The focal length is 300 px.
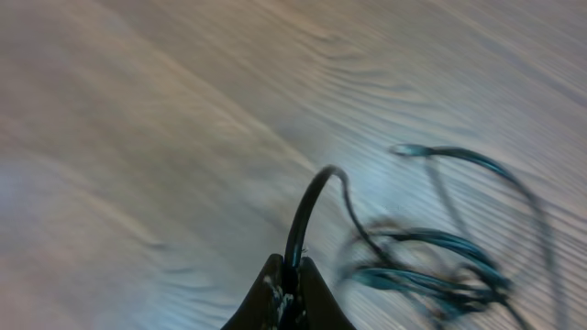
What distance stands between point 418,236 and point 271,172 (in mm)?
162

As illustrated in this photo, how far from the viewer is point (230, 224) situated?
308mm

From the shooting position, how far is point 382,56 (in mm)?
316

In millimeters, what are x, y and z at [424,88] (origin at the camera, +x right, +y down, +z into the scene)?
(136, -81, 311)

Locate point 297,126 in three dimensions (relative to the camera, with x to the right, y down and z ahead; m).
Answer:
(0.003, -0.040, 0.314)

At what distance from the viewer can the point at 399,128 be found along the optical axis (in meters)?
0.31

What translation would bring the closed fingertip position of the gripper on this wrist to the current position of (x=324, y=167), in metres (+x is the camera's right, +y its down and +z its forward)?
(0.032, -0.032, 0.213)

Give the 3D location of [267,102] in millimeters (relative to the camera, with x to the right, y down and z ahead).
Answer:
(-29, -67, 318)

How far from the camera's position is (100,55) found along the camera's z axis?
0.33 metres

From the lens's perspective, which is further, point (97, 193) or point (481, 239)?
point (97, 193)

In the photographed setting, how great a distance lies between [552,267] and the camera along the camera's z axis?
289 mm

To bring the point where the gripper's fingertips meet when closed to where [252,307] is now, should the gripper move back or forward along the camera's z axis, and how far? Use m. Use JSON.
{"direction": "back", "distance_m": 0.033}

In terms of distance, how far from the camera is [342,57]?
318 mm

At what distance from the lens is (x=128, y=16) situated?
33.5 cm

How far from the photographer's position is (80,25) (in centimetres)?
33.7

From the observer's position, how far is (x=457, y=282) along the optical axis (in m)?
0.29

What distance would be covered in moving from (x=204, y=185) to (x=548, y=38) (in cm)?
39.2

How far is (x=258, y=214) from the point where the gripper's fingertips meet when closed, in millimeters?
216

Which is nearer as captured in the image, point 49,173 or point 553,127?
point 553,127

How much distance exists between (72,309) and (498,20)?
54.3cm

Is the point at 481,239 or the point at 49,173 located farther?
the point at 49,173

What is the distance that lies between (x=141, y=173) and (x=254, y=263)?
0.504 ft

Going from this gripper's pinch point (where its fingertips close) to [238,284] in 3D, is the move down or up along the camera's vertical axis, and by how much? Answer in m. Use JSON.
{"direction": "down", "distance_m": 0.088}

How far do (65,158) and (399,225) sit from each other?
364mm

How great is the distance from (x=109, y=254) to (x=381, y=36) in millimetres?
371
